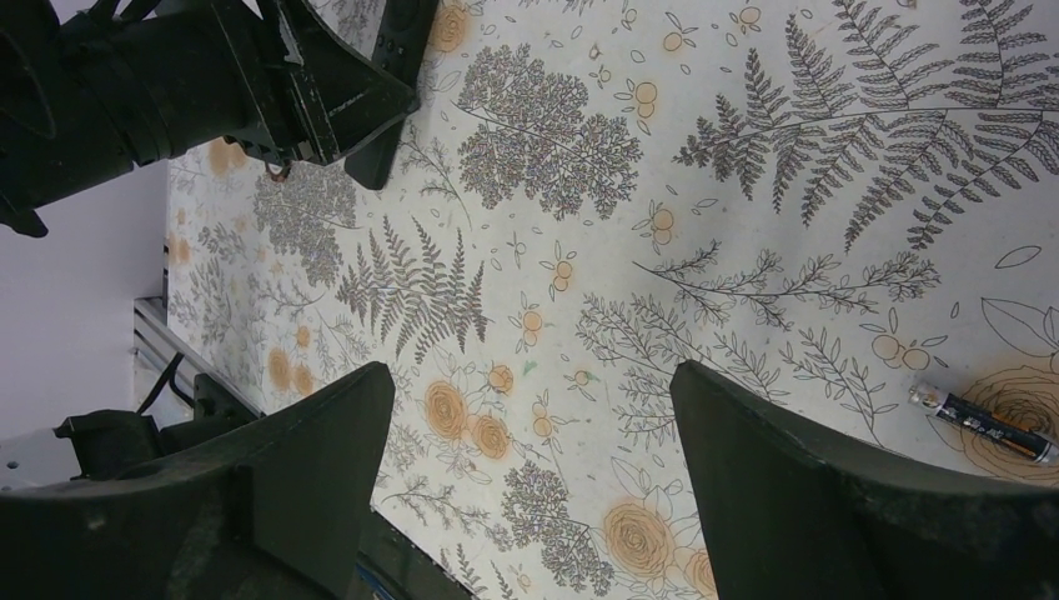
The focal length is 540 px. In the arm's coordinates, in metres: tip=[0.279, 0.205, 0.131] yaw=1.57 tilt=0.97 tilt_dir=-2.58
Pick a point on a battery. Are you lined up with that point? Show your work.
Battery: at (1034, 446)
Spot straight below the gripper: (700, 323)
Offset right in the image ≈ 0.116 m
Offset up in the image ≈ -0.031 m
Image right, in the arm's axes = (cos(yaw), sin(yaw)) = (cos(1.57), sin(1.57)) = (0.001, 1.000)
Image up, in the arm's axes = (-sin(yaw), cos(yaw)) = (-1.000, 0.001)
Move = offset right · image right + offset up · image up = 0.116 · (0.001, 1.000) + (-0.031) · (-1.000, 0.001) = (0.031, 0.116) m
New position = tip + move = (0.279, 0.205) + (0.031, 0.116) = (0.310, 0.321) m
Length of the move = √(0.031² + 0.116²) = 0.120 m
Lined up (within 0.02 m)? 0.120 ≥ 0.02, so no
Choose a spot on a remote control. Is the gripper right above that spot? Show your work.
Remote control: at (406, 25)
Spot straight below the gripper: (700, 323)
Offset right in the image ≈ -0.179 m
Offset up in the image ≈ 0.170 m
Image right, in the arm's axes = (cos(yaw), sin(yaw)) = (cos(1.57), sin(1.57)) = (0.001, 1.000)
Image up, in the arm's axes = (-sin(yaw), cos(yaw)) = (-1.000, 0.001)
Move = offset right · image right + offset up · image up = -0.179 · (0.001, 1.000) + 0.170 · (-1.000, 0.001) = (-0.170, -0.179) m
New position = tip + move = (0.279, 0.205) + (-0.170, -0.179) = (0.109, 0.026) m
Length of the move = √((-0.170)² + (-0.179)²) = 0.247 m
Lined up (within 0.02 m)? 0.247 ≥ 0.02, so no
